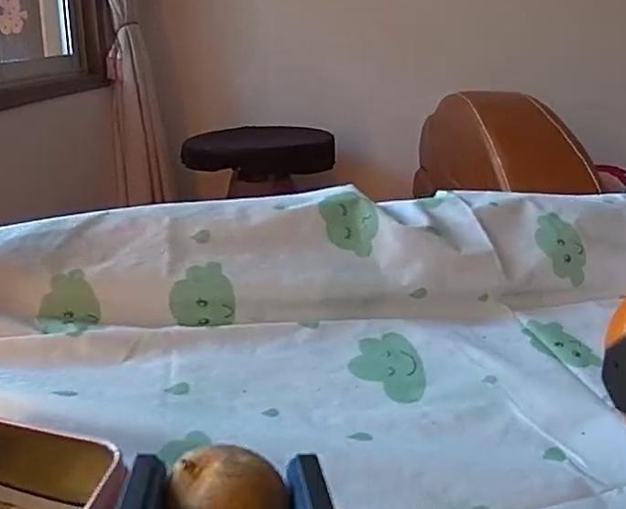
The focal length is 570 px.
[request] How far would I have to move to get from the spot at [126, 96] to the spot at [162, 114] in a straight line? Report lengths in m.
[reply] Roughly 0.34 m
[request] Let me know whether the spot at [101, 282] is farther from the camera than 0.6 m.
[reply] No
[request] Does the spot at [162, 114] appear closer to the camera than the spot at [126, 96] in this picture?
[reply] No
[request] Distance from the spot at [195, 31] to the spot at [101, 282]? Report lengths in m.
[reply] Roughly 2.29 m
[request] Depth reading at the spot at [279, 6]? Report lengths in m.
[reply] Roughly 2.31 m
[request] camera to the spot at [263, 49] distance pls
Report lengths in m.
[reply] Roughly 2.38 m
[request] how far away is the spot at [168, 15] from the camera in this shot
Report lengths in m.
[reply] Roughly 2.34 m
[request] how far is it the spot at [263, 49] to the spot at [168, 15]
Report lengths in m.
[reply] Roughly 0.47 m
